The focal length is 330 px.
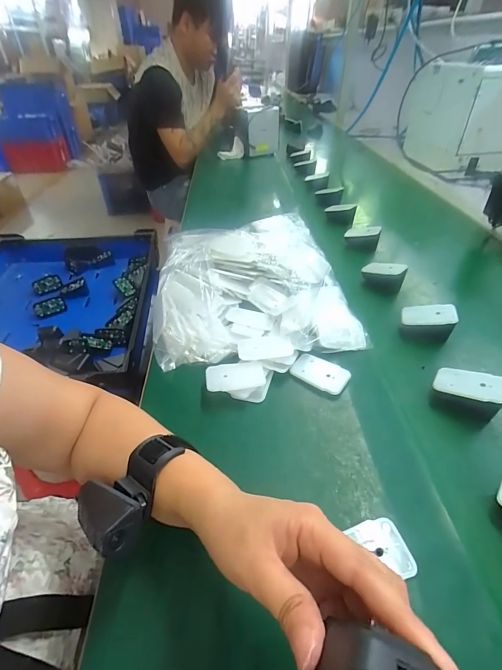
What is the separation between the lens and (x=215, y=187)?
1219mm

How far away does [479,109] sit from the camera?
78.8cm

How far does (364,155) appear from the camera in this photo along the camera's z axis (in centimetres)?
109.1

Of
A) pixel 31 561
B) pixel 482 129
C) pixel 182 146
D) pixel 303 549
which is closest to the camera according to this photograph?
pixel 303 549

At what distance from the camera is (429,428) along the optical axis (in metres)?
0.37

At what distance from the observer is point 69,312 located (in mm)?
809

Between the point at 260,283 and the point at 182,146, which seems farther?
the point at 182,146

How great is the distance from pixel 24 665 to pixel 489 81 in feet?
3.83

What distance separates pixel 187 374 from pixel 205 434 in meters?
0.09

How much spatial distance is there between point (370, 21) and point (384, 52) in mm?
113

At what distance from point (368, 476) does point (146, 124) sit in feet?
4.21

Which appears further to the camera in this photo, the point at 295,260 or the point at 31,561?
the point at 295,260

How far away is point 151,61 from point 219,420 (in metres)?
1.23

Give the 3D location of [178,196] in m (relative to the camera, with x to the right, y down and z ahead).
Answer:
(-0.278, -0.533, 1.274)

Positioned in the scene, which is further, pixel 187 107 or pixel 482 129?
pixel 187 107

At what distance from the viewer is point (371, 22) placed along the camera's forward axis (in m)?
1.19

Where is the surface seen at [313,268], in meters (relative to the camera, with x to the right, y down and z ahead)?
(0.099, -0.105, 0.524)

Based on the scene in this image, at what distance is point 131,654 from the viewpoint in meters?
0.23

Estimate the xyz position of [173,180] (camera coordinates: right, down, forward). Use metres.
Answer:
(-0.288, -0.570, 1.224)

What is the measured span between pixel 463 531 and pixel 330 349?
0.23 metres

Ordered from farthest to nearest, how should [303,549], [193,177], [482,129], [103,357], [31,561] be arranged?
[193,177] > [482,129] > [103,357] > [31,561] > [303,549]

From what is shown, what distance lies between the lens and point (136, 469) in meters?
0.26

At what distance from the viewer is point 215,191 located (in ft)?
4.03
